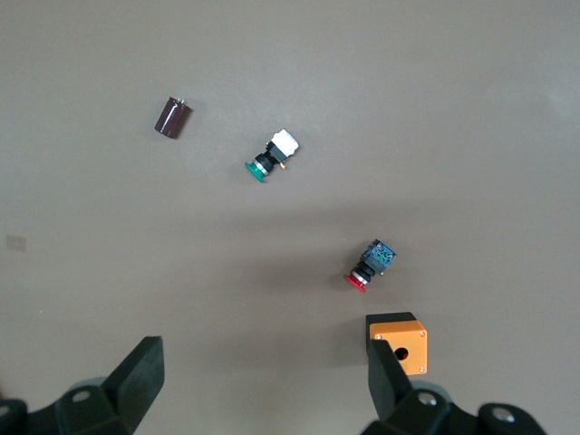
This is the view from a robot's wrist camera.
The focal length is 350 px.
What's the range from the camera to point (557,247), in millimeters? 550 mm.
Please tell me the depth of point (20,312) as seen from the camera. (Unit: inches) 22.2 in.
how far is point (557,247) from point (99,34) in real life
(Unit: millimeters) 760 mm.
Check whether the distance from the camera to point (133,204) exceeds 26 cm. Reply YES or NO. YES.
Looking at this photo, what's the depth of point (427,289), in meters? 0.561 m.
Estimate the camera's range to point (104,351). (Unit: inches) 22.7 in.
